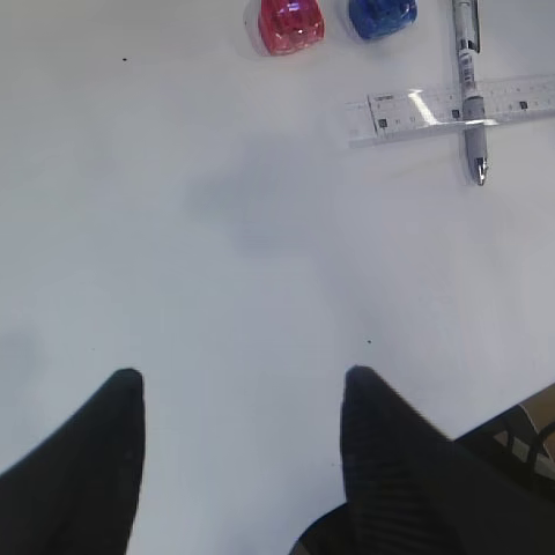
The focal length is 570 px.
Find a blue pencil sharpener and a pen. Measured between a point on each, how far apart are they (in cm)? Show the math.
Blue pencil sharpener: at (376, 17), depth ≈ 35.7 cm
Pen: at (479, 150), depth ≈ 35.1 cm
Difference in the image plane ≈ 10.4 cm
Depth difference = 35.7 - 35.1 = 0.6 cm
Straight-line distance = √(difference in the image plane² + depth difference²) = √(10.4² + 0.6²) = 10.4 cm
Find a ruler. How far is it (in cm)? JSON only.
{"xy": [414, 112], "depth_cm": 34.9}
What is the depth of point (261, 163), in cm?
34.6
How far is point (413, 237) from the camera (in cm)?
34.5
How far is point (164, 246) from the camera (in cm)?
33.1
